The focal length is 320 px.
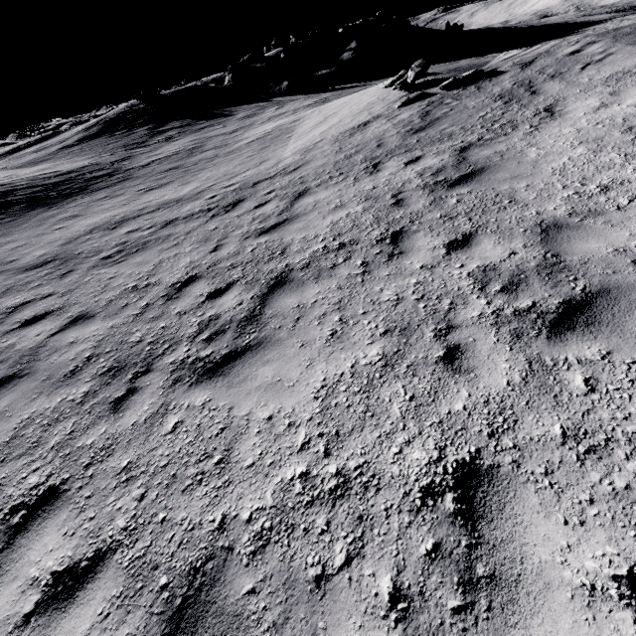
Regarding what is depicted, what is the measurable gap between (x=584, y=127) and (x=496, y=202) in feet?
10.0

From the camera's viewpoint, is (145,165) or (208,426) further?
(145,165)

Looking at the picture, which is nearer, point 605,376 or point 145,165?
point 605,376

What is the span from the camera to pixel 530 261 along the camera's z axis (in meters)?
4.18

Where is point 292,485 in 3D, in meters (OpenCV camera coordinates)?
(-0.22, 1.45, 2.75)

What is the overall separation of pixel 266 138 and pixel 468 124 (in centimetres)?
1036

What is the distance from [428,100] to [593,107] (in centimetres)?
540

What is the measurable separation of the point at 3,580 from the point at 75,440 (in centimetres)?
135

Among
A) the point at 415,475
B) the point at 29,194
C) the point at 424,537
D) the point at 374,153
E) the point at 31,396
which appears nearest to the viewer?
the point at 424,537

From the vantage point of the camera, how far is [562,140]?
633cm

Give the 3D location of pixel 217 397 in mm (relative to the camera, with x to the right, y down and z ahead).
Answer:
(-1207, 945, 3805)

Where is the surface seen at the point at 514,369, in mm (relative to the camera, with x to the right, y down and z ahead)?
(1889, 493, 3061)

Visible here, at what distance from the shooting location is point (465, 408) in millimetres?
2879

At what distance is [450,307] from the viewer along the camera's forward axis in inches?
155

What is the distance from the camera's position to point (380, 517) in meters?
2.40

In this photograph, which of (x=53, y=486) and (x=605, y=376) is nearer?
(x=605, y=376)

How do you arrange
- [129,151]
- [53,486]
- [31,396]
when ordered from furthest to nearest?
[129,151], [31,396], [53,486]

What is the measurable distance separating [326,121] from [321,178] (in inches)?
272

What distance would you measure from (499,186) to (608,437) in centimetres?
490

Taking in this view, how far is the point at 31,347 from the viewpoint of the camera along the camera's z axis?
5.73 m

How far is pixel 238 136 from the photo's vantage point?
18.5 m

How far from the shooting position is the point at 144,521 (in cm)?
285

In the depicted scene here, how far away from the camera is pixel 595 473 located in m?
2.27
